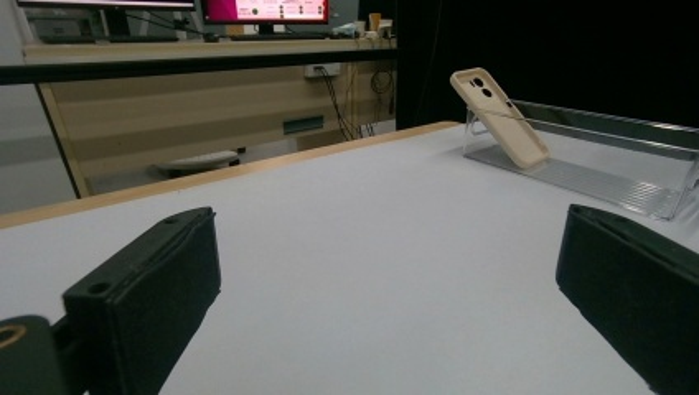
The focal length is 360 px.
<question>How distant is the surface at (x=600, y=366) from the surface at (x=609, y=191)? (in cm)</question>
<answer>27.0</answer>
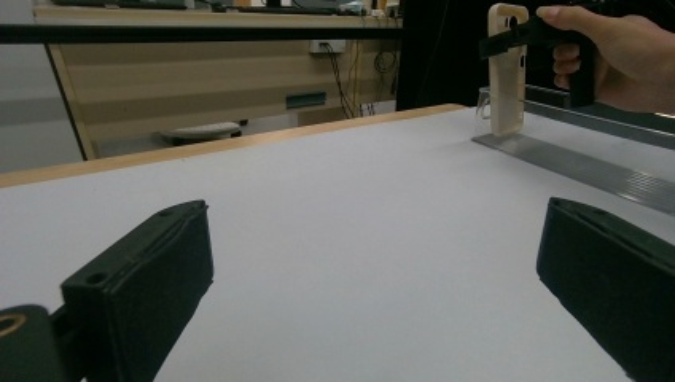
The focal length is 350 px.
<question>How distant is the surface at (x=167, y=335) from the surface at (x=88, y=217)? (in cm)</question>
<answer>28.0</answer>
